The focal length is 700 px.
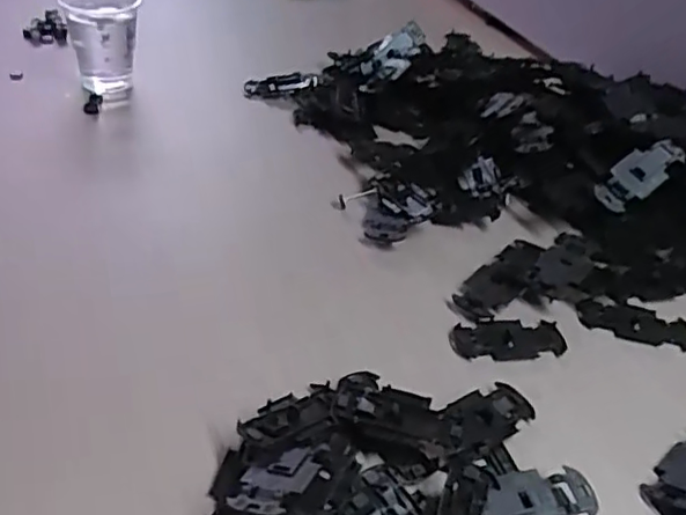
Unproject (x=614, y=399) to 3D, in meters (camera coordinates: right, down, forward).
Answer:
(0.148, 0.078, 0.395)

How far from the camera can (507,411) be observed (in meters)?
0.366

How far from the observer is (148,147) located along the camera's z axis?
52.7cm

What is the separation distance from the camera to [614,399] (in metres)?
0.395

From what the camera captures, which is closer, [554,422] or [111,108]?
[554,422]

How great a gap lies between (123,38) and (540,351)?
1.391ft

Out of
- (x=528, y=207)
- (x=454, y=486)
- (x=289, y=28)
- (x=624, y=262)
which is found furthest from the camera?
(x=289, y=28)

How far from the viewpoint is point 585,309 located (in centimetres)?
44.5

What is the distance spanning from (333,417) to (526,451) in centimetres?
9.9

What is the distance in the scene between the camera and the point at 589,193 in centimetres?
51.3

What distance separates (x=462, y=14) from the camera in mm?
793

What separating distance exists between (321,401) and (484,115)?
0.293 m

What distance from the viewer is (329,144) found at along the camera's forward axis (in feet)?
1.836

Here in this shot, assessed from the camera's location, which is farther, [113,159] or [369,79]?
[369,79]

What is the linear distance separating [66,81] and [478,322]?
1.351ft

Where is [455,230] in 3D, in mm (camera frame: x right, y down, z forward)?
(77, -18, 492)

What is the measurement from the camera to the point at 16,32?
667mm

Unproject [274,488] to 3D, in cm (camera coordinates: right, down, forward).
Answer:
(-2.9, 10.0, 29.6)

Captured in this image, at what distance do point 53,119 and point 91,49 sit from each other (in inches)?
2.99

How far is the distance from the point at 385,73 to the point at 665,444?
36.0 cm

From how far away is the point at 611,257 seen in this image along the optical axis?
0.470 m

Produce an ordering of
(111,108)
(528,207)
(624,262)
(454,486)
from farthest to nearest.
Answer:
(111,108)
(528,207)
(624,262)
(454,486)

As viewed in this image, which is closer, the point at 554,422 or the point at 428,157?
the point at 554,422
